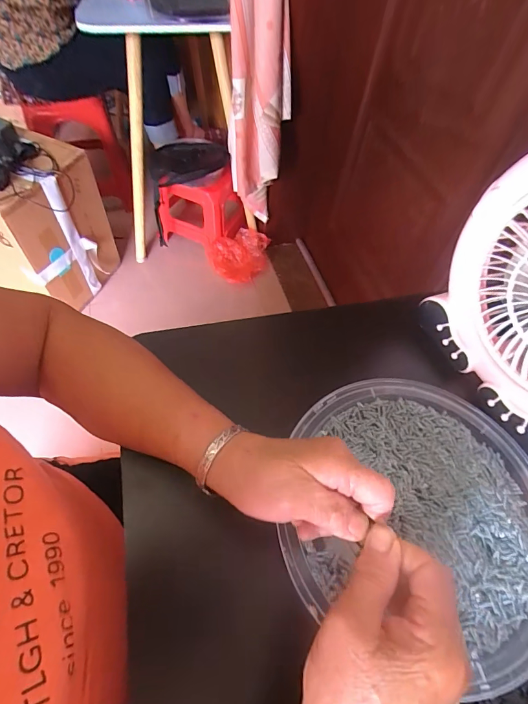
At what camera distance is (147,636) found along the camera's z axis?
17.83 inches

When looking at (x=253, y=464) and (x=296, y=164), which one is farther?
(x=296, y=164)

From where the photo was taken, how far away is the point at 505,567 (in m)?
0.304

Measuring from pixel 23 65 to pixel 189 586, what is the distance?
60.85 inches

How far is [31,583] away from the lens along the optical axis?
0.762 ft

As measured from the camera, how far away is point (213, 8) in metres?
1.237

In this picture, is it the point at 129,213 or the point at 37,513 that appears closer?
the point at 37,513

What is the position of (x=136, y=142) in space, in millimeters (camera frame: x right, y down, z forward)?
(-432, -714, 1283)

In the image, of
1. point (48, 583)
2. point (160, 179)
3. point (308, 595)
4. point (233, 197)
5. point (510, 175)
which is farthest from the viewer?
point (233, 197)

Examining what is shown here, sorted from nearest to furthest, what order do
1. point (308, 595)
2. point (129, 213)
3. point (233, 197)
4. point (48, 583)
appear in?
point (48, 583)
point (308, 595)
point (233, 197)
point (129, 213)

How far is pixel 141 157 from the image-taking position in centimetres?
132.4

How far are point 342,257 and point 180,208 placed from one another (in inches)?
26.68

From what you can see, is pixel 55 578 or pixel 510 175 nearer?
pixel 55 578

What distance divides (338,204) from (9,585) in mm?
1401

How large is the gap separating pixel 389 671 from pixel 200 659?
35.7cm

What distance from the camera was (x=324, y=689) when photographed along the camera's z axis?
18.9cm

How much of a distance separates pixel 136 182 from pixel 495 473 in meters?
1.416

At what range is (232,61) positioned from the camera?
140.0 centimetres

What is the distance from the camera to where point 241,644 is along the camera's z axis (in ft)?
1.453

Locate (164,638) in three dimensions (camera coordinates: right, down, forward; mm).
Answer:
(-119, 344, 452)

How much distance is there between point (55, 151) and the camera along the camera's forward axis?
3.545 feet

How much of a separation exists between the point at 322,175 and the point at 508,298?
1144mm

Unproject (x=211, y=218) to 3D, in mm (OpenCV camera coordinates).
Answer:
(-207, -524, 1479)
